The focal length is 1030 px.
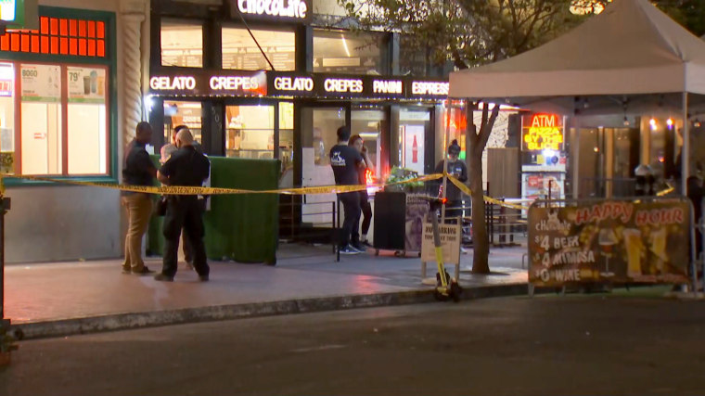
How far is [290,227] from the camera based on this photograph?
18.0 meters

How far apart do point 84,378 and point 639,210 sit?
7.27 metres

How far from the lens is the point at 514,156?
2270 centimetres

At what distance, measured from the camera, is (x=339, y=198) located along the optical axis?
16750mm

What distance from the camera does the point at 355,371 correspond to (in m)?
8.44

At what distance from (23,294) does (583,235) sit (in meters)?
6.74

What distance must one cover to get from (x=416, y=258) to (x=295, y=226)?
269cm

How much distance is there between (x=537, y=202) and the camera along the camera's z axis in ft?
42.1

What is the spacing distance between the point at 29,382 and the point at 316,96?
9637mm

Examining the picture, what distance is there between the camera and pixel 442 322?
11.1 meters

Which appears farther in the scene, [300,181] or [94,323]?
[300,181]

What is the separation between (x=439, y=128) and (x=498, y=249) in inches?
155

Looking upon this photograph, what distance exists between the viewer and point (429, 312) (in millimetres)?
11930

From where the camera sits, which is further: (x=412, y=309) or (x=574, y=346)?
(x=412, y=309)

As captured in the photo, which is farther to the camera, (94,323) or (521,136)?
(521,136)

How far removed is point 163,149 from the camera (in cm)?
1444

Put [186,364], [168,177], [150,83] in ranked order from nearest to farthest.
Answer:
[186,364] → [168,177] → [150,83]

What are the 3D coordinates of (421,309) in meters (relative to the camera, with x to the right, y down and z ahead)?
(0.82, 1.32, 12.20)

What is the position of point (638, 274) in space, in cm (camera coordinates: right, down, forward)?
(350, 93, 1260)

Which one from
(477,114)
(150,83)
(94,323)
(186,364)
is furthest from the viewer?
(477,114)

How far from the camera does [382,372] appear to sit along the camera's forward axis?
8.38 metres

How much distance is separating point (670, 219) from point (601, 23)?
285 cm

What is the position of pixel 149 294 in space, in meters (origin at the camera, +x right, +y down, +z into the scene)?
(-2.38, 1.13, 12.09)
